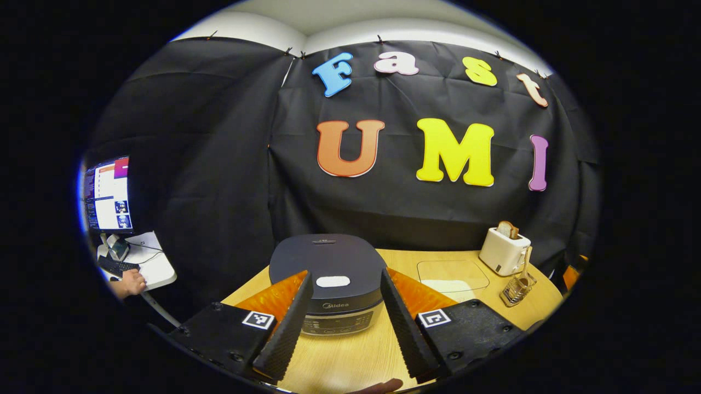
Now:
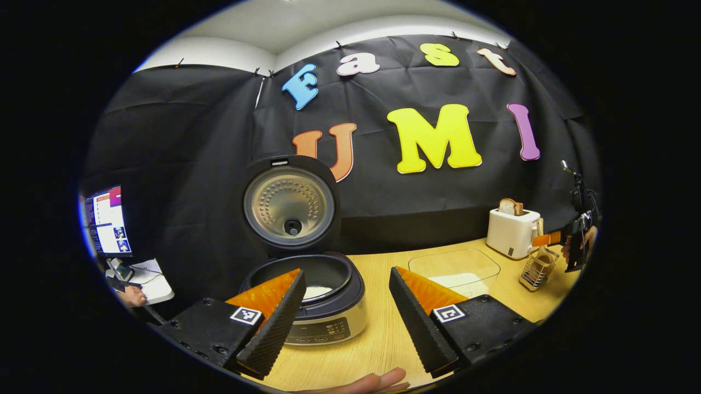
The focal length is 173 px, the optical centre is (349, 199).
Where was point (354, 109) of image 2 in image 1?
[385, 108]
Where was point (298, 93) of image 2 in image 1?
[330, 80]
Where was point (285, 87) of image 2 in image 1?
[315, 71]
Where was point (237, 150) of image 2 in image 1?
[257, 128]
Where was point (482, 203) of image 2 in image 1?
[484, 220]
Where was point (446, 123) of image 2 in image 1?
[471, 141]
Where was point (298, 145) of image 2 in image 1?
[322, 132]
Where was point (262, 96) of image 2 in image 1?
[289, 76]
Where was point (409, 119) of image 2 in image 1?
[438, 129]
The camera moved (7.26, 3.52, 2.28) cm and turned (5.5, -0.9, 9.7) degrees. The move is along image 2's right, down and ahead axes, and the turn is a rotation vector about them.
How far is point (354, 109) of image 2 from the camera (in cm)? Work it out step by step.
Match in image 1: (385, 108)
Lens distortion: too large to triangulate
Depth by eye ≈ 63.6 cm
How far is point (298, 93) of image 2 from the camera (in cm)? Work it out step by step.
Match in image 1: (330, 80)
Lens distortion: too large to triangulate
Depth by eye ≈ 72.0 cm
